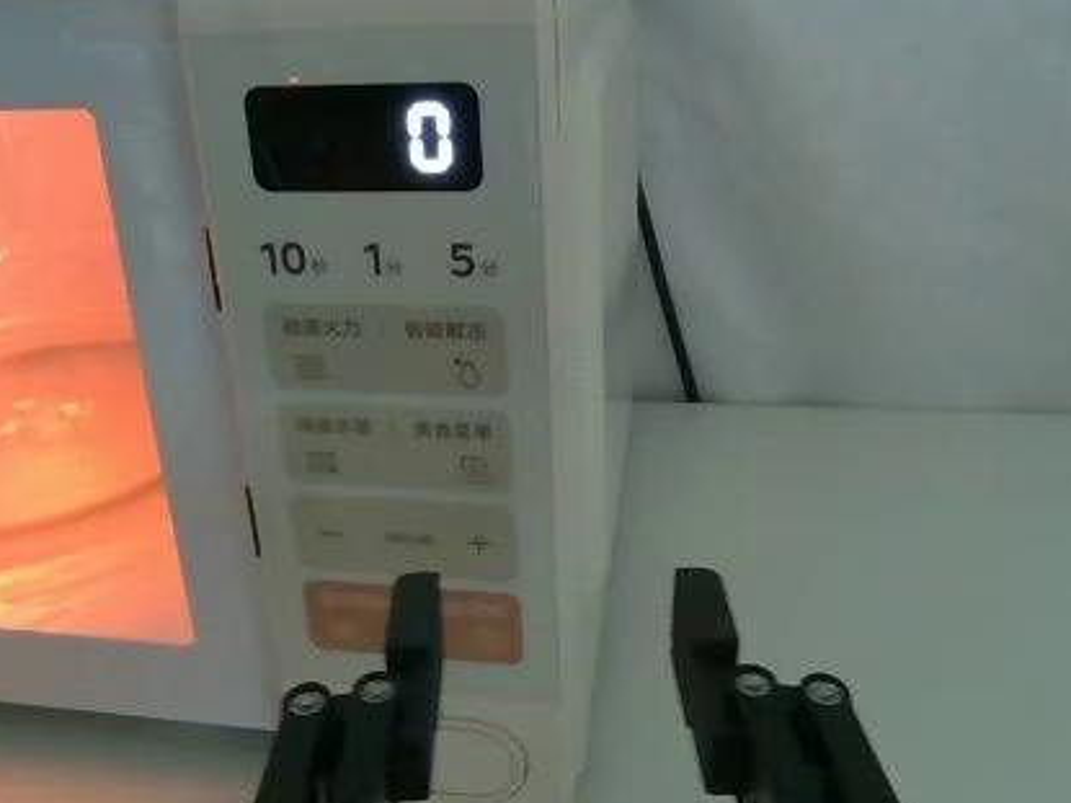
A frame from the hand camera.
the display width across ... 2.3 cm.
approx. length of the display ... 5.1 cm.
